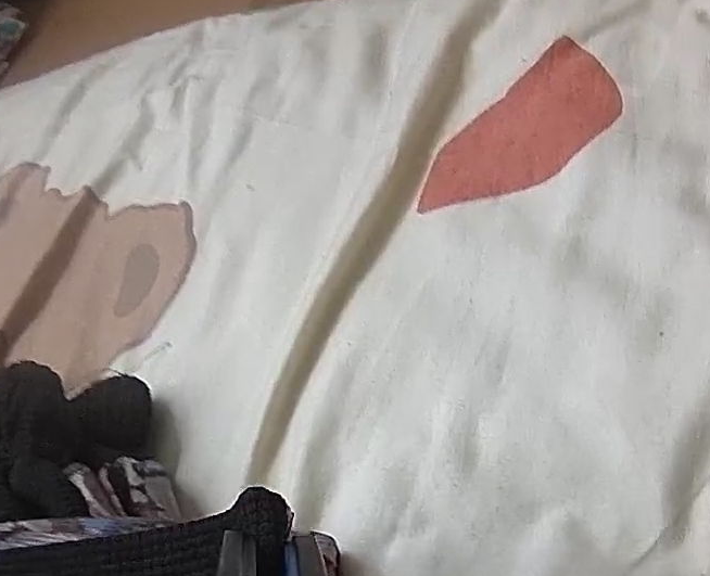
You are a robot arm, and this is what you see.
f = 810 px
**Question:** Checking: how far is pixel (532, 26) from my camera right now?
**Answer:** Approximately 0.281 m

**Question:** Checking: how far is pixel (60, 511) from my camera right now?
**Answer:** Approximately 0.196 m

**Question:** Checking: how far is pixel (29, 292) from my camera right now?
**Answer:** Approximately 0.331 m

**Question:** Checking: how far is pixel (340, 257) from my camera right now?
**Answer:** Approximately 0.253 m

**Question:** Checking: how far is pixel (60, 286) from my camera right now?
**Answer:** Approximately 0.324 m

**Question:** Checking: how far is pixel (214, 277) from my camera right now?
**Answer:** Approximately 0.281 m

